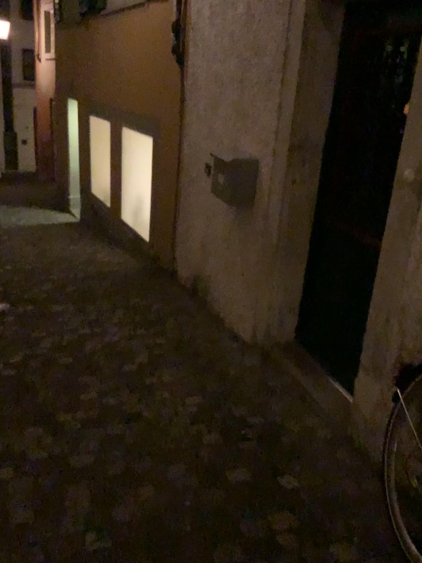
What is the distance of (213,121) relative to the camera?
4.08m

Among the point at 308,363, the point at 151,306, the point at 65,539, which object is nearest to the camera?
the point at 65,539

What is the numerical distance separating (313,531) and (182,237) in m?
3.41

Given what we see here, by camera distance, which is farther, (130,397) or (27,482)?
(130,397)

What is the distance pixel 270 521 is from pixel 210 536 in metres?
0.22

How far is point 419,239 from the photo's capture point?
1.90m

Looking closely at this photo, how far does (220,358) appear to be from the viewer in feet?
11.0

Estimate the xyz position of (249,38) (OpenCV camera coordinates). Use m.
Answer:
(0.23, -1.48, 3.37)

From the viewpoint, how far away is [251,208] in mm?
3355

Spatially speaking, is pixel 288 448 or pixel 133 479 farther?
pixel 288 448

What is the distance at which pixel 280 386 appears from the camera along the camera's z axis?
2.95 m

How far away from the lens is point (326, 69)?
9.09 feet

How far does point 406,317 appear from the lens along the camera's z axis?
198 cm

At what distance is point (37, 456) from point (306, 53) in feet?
7.47

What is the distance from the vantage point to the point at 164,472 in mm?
2157

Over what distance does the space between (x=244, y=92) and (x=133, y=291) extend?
201 centimetres

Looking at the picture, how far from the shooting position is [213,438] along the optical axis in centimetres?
242

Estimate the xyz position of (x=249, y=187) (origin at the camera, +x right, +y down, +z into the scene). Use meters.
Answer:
(0.23, -0.55, 3.23)

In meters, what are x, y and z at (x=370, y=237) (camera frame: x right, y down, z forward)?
(0.74, -0.21, 2.54)

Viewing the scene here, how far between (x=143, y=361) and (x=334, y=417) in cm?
119

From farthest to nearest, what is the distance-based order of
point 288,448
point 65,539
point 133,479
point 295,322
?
point 295,322 > point 288,448 > point 133,479 > point 65,539

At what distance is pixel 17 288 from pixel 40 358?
1629mm

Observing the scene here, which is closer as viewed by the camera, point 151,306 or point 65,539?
point 65,539
